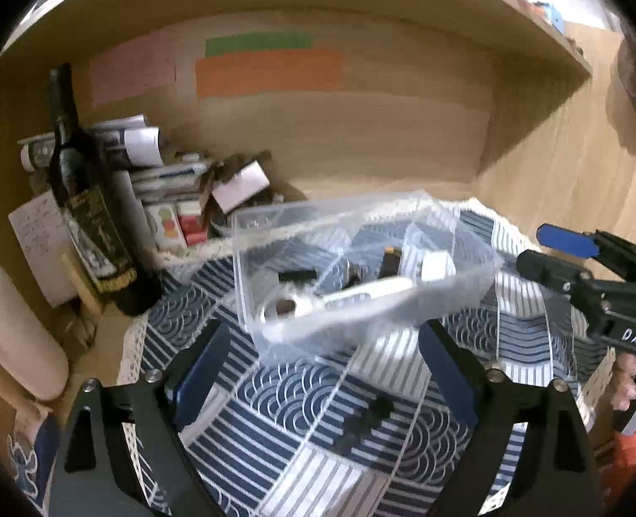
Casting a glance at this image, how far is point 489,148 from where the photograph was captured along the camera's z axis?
1.307ft

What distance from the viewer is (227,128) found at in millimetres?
318

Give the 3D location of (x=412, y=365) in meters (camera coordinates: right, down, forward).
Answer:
(0.086, 0.100, 0.213)

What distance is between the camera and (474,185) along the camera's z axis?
0.46m

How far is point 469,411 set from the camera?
6.0 cm

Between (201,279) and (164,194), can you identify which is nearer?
(164,194)

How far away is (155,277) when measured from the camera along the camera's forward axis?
0.28 meters

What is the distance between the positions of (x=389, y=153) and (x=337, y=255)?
206 millimetres

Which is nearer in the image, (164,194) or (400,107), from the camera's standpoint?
(164,194)

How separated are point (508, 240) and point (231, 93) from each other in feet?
1.64

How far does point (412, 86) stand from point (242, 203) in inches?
12.62

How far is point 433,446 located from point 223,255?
0.30 metres

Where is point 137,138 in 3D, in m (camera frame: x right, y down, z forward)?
(-0.184, -0.120, 0.192)

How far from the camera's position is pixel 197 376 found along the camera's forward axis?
77 mm

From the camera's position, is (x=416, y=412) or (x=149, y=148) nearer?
(x=416, y=412)

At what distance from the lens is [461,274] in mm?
205

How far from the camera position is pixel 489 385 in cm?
6.2

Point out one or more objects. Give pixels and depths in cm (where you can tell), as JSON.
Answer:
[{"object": "clear plastic box", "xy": [283, 216]}, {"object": "blue-and-white patterned cloth", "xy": [308, 405], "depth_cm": 18.7}, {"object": "dark wine bottle", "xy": [86, 200]}, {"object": "white plug", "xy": [438, 267], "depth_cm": 26.6}]
